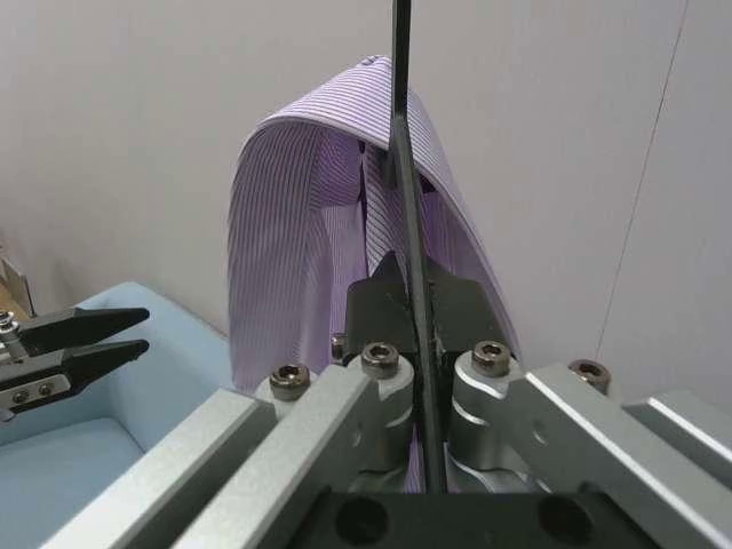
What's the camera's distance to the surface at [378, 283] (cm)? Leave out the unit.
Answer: 16.4
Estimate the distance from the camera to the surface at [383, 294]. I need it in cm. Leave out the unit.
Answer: 15.7
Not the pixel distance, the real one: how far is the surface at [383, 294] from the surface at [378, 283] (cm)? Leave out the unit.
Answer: 0.8
